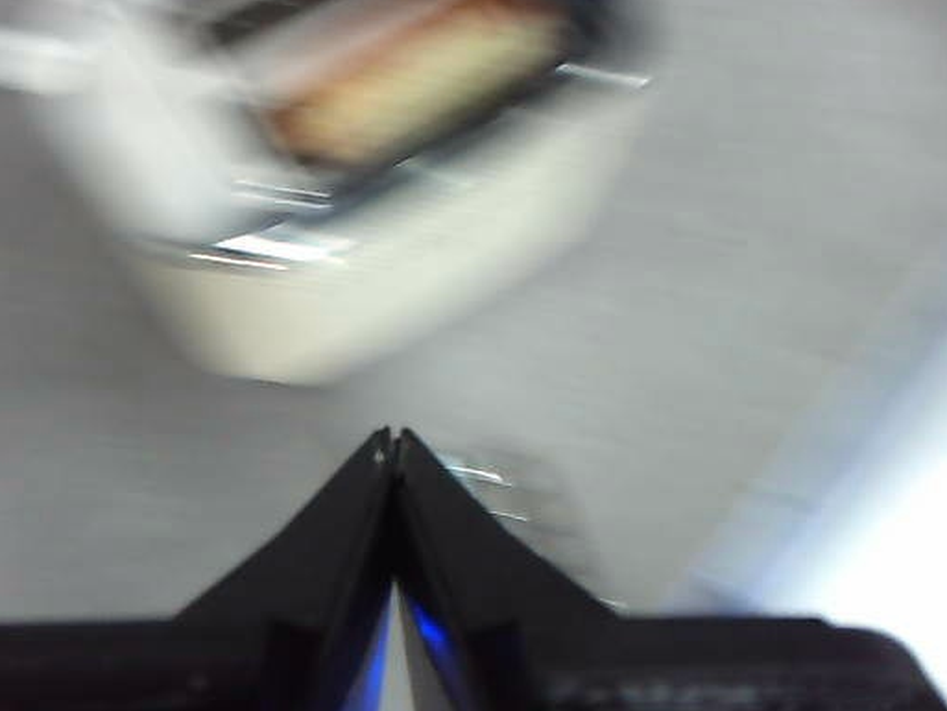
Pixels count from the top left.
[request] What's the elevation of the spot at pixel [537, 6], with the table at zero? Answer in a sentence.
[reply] It's 18.1 centimetres up.
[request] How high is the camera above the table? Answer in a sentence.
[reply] The camera is at 47.6 centimetres.
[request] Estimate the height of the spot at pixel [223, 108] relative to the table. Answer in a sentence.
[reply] Its height is 18.1 centimetres.
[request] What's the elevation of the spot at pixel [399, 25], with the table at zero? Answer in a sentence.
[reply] It's 18.0 centimetres up.
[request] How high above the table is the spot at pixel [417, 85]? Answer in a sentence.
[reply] It's 18.3 centimetres up.
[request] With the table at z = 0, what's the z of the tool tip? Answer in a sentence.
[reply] The tips are 35.1 centimetres up.
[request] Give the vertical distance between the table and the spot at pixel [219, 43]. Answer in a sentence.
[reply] It's 18.0 centimetres up.
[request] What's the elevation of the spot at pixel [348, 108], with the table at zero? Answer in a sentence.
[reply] Its height is 18.2 centimetres.
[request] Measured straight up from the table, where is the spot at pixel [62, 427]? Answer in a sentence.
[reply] It's 0.0 centimetres up.
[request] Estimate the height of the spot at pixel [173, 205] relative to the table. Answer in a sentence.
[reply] It's 18.0 centimetres up.
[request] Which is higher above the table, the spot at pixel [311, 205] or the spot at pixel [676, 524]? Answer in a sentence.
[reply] The spot at pixel [311, 205] is higher.
